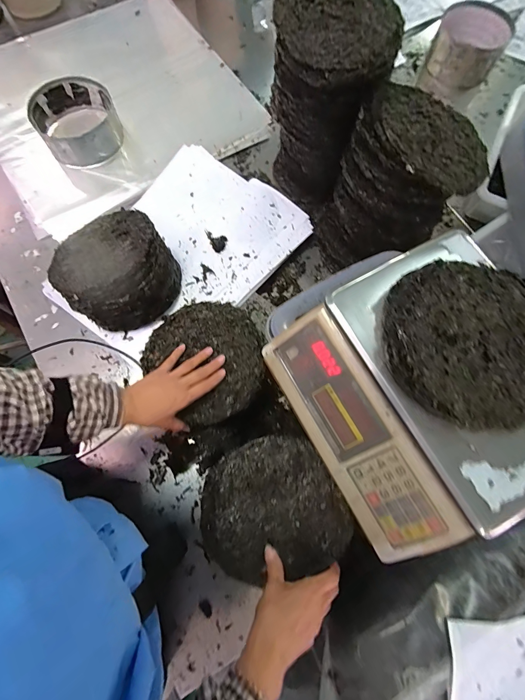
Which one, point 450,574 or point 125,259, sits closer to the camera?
point 450,574

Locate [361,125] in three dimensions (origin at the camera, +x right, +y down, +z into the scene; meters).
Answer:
(0.157, -0.357, 0.529)

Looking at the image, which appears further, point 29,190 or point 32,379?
point 29,190

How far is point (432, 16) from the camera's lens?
96.9 cm

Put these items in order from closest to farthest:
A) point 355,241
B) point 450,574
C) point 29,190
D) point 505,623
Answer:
1. point 505,623
2. point 450,574
3. point 355,241
4. point 29,190

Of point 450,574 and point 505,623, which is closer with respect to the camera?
point 505,623

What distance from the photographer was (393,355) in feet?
1.279

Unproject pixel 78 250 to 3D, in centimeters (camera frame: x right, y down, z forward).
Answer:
(-33.3, -18.0, 60.4)

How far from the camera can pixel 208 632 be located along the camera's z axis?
1.829 feet

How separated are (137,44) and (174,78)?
142 mm

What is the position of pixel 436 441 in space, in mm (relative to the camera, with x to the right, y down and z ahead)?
(199, 106, 383)

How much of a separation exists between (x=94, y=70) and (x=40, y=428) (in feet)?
3.082

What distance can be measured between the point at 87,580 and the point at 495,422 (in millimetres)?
404

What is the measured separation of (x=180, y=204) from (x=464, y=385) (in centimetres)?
68.3

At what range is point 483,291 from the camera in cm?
40.5

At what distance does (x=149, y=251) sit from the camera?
0.567 m

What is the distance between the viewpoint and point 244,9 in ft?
3.220

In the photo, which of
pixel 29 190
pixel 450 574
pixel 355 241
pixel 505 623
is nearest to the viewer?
pixel 505 623

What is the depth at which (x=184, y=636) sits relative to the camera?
0.558 metres

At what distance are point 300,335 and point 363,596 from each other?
403 millimetres

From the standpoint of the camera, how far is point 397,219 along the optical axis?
57.5cm

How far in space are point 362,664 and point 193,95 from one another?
1182mm

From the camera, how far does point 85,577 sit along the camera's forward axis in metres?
0.225
